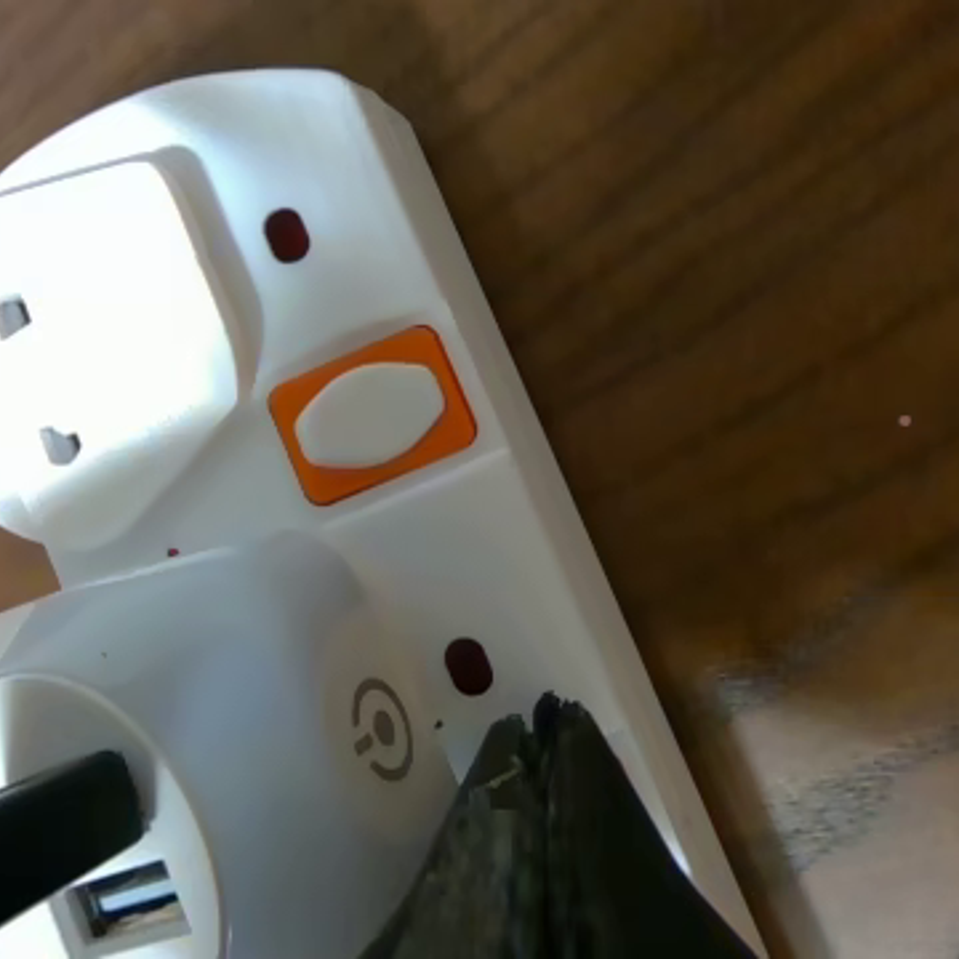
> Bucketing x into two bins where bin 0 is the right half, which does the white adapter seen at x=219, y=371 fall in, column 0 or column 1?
column 1
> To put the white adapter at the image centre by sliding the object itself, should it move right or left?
right
